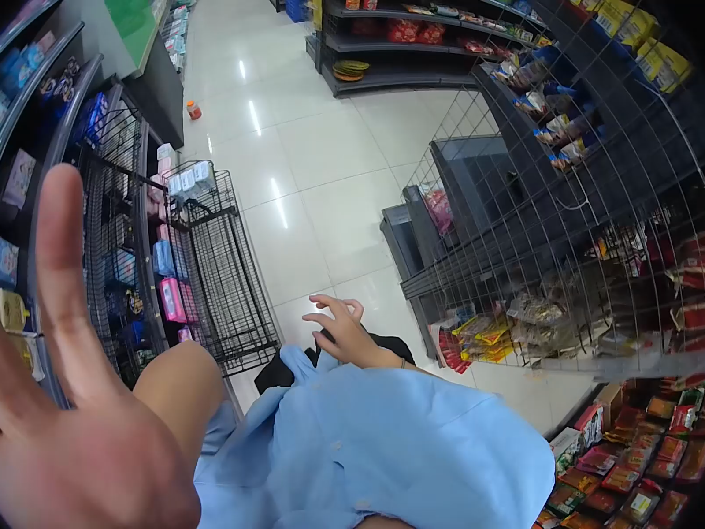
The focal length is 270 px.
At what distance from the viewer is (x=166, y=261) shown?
3.323 ft

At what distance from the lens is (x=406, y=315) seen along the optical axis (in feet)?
4.882

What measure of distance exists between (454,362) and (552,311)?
0.657 m

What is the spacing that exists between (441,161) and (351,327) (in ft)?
2.062

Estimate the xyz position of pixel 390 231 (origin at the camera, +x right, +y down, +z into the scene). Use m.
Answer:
(0.205, -0.177, 1.440)

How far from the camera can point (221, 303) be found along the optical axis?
1059mm

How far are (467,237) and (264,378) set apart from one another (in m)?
0.709

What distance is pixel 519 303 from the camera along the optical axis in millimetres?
716

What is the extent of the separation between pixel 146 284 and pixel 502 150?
125.0 cm

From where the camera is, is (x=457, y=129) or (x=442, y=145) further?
(x=442, y=145)

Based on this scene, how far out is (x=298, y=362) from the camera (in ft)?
1.649

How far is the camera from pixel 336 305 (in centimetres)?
44.3

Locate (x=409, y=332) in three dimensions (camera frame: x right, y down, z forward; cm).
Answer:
(32.4, 38.4, 148.9)

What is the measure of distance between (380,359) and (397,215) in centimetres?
111.0

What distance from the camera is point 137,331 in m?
0.693

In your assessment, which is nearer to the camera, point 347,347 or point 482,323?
point 347,347

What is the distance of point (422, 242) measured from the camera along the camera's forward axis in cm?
112.6

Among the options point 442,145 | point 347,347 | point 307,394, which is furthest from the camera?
point 442,145

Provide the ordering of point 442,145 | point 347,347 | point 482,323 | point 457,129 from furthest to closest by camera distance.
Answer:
point 482,323
point 442,145
point 457,129
point 347,347

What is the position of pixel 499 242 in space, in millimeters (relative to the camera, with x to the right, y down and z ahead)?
(381, -61, 625)

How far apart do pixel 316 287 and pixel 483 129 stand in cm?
112.4

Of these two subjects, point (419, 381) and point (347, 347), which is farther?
point (347, 347)

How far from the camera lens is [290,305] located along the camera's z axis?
1.463 metres
